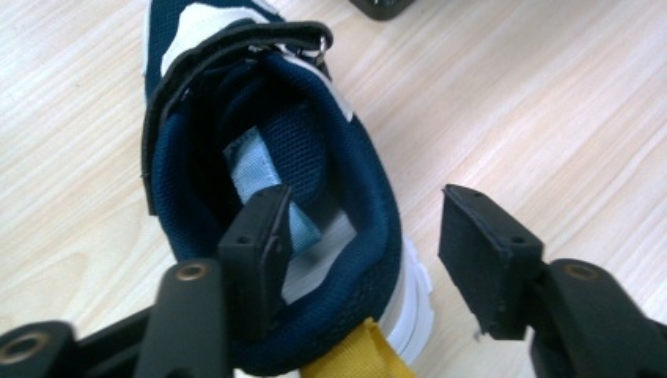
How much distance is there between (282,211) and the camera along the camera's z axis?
86 millimetres

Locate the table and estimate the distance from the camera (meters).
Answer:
(510, 103), 0.192 meters

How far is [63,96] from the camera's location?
0.217m

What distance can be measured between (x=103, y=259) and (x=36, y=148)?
0.087 m

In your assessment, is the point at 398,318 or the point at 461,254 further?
the point at 398,318

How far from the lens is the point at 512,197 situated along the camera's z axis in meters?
0.179

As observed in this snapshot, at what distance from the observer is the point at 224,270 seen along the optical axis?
6.9 centimetres

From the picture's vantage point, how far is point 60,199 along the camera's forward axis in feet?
0.653

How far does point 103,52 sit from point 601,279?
0.280 meters

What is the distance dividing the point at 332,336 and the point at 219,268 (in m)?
0.033

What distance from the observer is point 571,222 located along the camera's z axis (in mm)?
173

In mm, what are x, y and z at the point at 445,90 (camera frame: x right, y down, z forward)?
(66, -57, 198)

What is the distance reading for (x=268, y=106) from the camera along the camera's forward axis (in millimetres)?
130

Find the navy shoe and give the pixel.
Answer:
[238,142]

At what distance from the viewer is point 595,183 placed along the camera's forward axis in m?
0.177

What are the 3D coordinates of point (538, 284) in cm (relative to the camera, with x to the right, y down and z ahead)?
(4.2, 2.0, 6.9)

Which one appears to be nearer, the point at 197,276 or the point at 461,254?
the point at 197,276

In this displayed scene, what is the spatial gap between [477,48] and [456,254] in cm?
15.9

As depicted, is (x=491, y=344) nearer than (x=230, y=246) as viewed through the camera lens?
No
